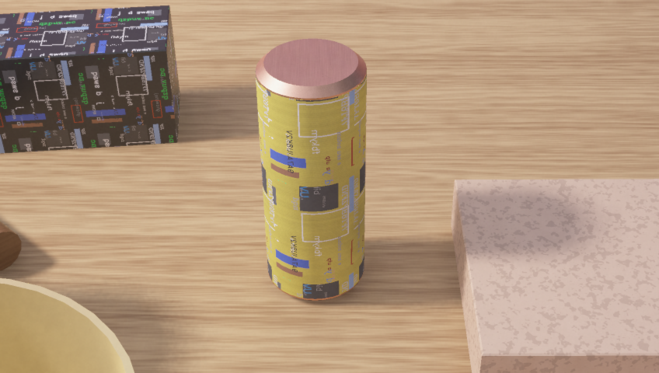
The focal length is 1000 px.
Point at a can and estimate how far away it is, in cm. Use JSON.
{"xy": [313, 165], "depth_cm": 48.0}
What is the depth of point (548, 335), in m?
0.47
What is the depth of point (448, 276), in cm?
55.3
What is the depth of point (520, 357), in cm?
46.1
